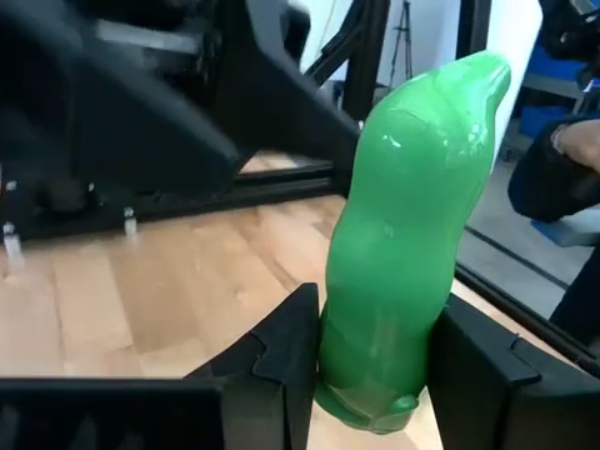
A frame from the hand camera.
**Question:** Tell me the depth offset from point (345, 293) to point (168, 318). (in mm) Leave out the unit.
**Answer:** 263

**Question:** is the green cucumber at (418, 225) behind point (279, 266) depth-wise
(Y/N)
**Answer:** N

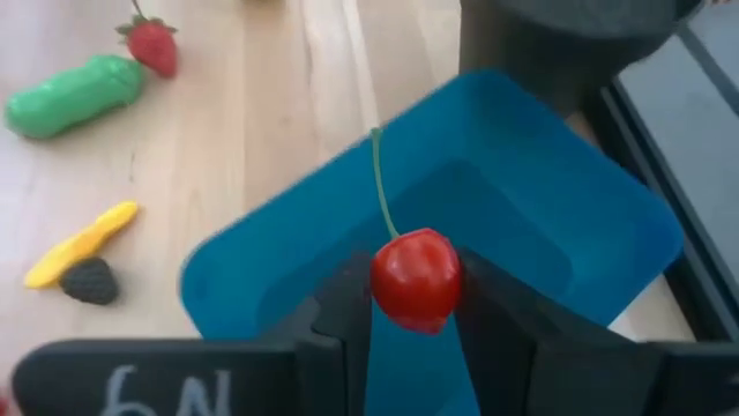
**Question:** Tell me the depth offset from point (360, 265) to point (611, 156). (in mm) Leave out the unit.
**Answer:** 162

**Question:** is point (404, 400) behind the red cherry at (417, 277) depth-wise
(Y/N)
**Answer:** Y

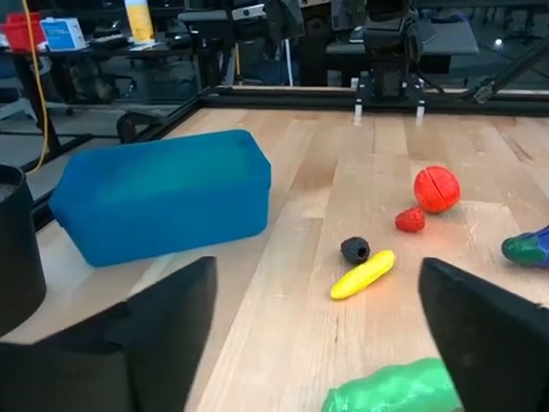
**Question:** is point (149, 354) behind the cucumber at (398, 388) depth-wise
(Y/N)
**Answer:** N

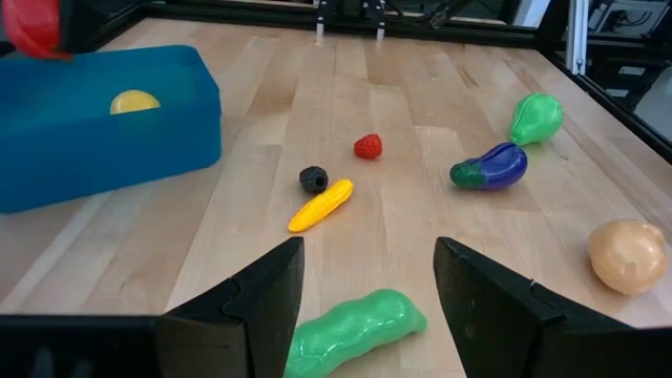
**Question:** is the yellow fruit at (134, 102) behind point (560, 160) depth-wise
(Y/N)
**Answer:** N

